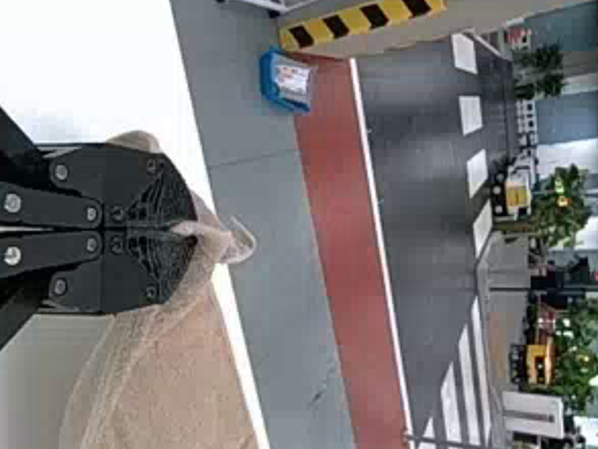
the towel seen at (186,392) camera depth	0.5 metres
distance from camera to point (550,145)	13.1 metres
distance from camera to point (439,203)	4.8 metres
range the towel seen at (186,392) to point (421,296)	3.7 metres
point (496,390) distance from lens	7.0 metres
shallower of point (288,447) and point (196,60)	point (196,60)
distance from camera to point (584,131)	12.6 metres
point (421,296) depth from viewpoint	4.0 metres
